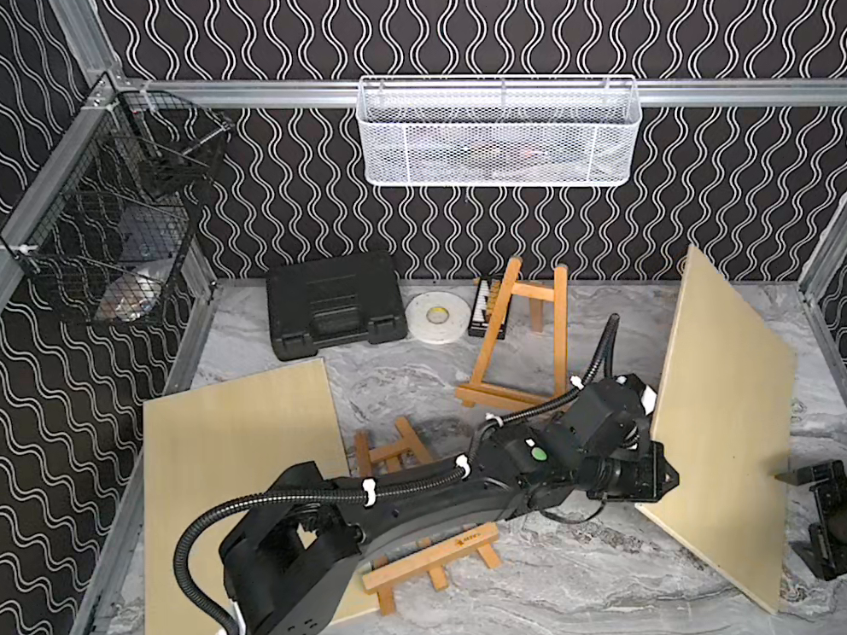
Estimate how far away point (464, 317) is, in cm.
116.5
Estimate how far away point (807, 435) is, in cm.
102.4
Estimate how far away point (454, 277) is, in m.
1.265
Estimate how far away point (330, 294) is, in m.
1.165
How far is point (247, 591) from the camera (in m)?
0.483
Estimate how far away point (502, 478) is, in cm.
57.5
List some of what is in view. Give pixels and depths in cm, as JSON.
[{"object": "black plastic tool case", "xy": [312, 305], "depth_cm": 113.3}, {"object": "white tape roll", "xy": [433, 317], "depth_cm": 117.3}, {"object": "white wire mesh basket", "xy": [519, 124], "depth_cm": 61.2}, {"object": "black wire mesh basket", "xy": [112, 227], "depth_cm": 95.8}]
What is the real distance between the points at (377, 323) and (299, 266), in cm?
24.4
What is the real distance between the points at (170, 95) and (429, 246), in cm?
48.8
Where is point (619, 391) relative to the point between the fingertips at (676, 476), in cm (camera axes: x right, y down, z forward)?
-10.2, -11.4, -13.9
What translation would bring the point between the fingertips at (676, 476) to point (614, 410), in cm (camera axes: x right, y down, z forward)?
-11.5, -9.7, -17.4
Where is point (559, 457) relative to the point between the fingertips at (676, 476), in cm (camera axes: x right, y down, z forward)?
-16.5, -4.9, -15.4
